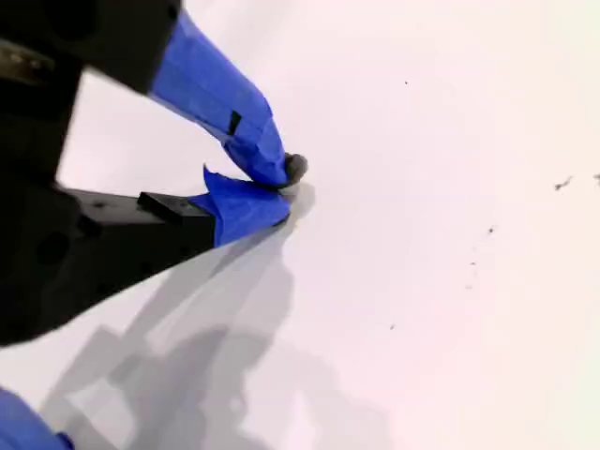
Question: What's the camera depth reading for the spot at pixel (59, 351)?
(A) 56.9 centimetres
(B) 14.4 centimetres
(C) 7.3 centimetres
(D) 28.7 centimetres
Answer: (B) 14.4 centimetres

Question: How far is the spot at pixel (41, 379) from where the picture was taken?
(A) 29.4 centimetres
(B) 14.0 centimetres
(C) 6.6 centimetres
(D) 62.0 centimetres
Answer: (B) 14.0 centimetres

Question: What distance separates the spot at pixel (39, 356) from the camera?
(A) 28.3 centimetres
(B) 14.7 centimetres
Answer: (B) 14.7 centimetres

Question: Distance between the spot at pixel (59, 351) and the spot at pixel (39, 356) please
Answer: 1.0 centimetres

